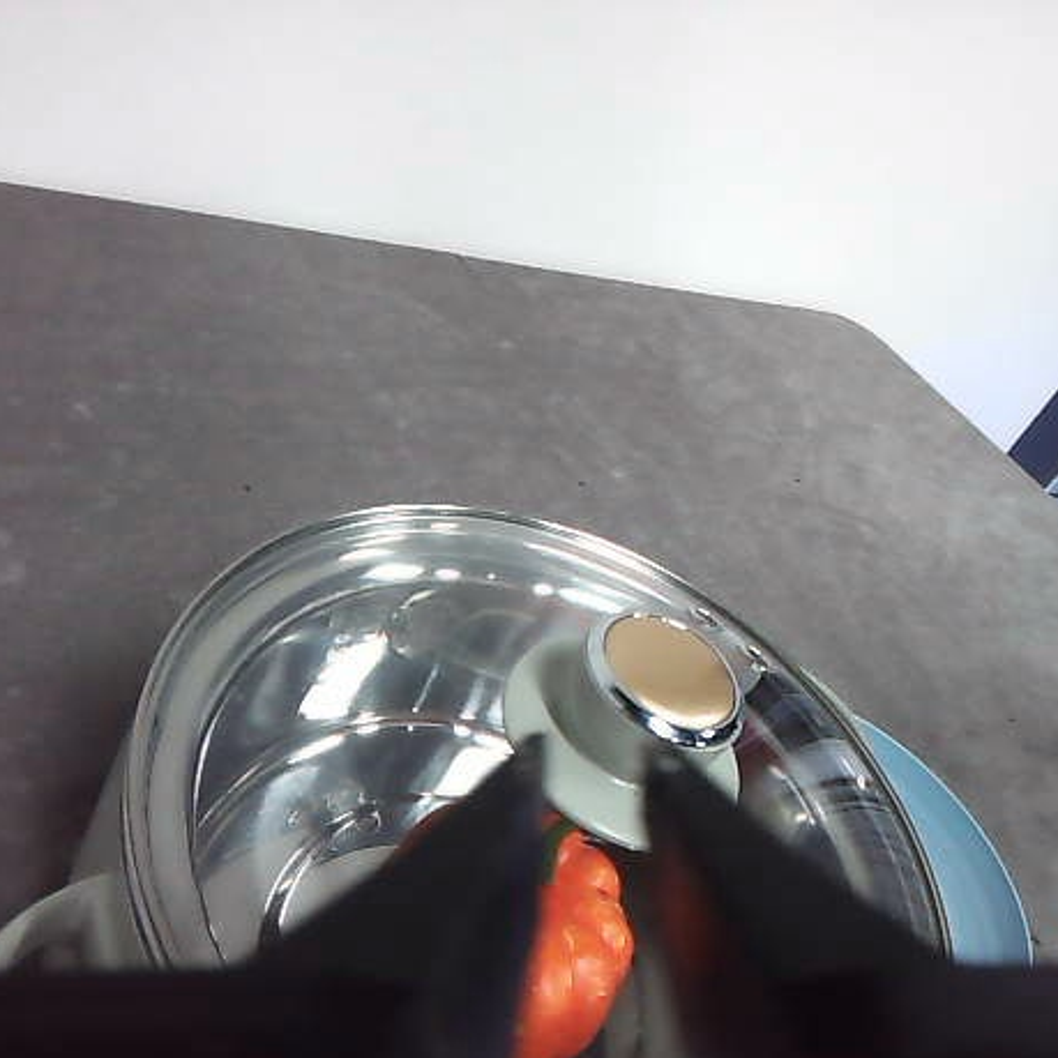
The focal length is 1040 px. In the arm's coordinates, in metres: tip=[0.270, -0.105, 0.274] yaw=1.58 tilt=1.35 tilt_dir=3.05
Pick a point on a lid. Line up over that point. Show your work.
Lid: pixel (365, 667)
Where the gripper would land: below the picture
Offset right in the picture ~ -0.019 m
Offset up in the picture ~ 0.179 m
Picture right, in the arm's axes = (cos(yaw), sin(yaw)) = (cos(1.58), sin(1.58)) = (-0.009, 1.000)
Picture up, in the arm's axes = (-sin(yaw), cos(yaw)) = (-1.000, -0.009)
Move = offset right * picture right + offset up * picture up = -0.019 * (-0.009, 1.000) + 0.179 * (-1.000, -0.009) = (-0.179, -0.021) m
Goal = tip + move = (0.270, -0.105) + (-0.179, -0.021) = (0.091, -0.126) m
Distance to move = sqrt((-0.179)**2 + (-0.021)**2) = 0.180 m
Lined up already (within 0.02 m)? 0.180 >= 0.02, so no
